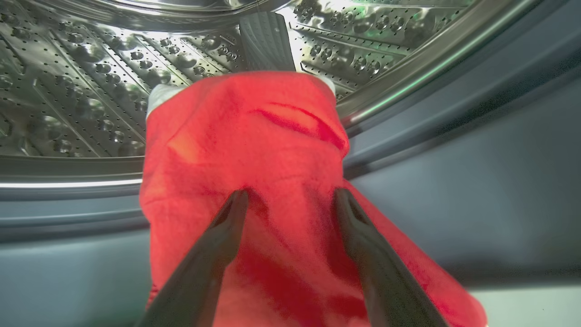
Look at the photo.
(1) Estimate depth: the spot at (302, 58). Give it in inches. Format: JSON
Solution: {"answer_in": 11.6}
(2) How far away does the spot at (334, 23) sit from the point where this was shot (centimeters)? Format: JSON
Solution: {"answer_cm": 27.6}
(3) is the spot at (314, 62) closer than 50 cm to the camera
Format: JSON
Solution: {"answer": true}
